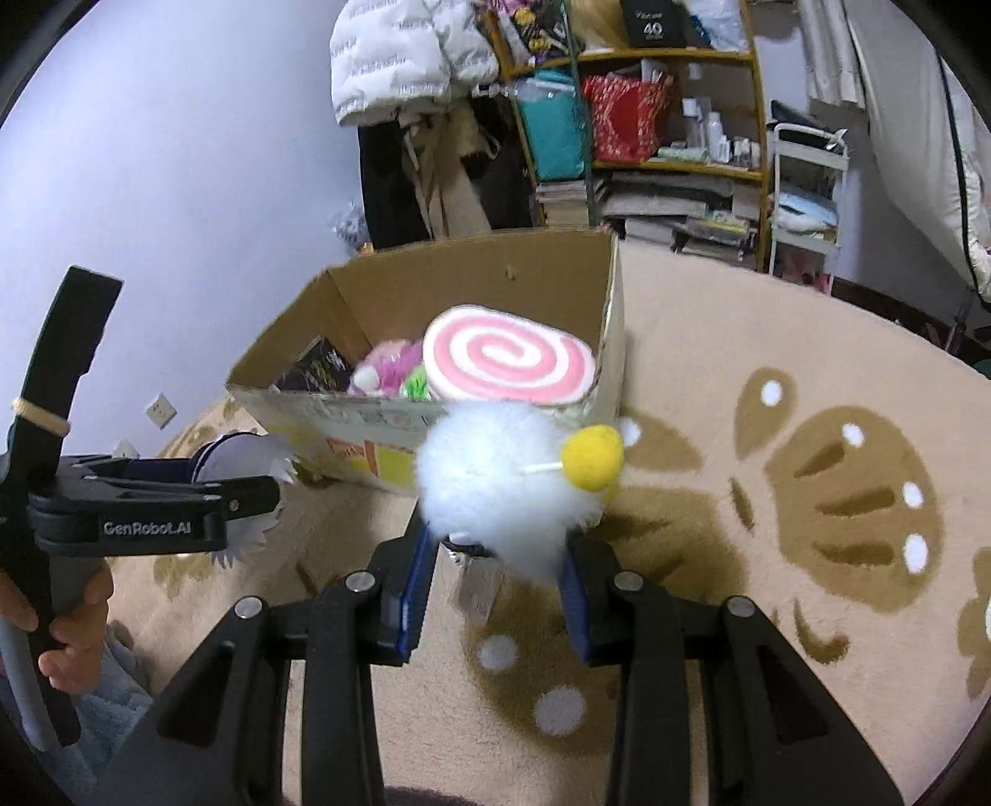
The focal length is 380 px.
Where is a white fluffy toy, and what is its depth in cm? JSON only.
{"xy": [503, 480], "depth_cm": 9.3}
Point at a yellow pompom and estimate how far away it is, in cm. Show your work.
Location: (593, 451)
Edge pixels: (592, 426), (592, 491)
Size in pixels = 491 - 426 = 65 px
Real size ≈ 1.5 cm
Distance from the camera = focal length * real size / size in pixels = 380 * 1.5 / 65 = 8.8 cm
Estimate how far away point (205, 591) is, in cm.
22.8
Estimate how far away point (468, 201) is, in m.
1.062
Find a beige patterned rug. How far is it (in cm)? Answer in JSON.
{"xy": [810, 465], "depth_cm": 18.5}
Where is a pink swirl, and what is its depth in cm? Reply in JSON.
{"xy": [521, 382], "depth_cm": 15.5}
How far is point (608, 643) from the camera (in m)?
0.062
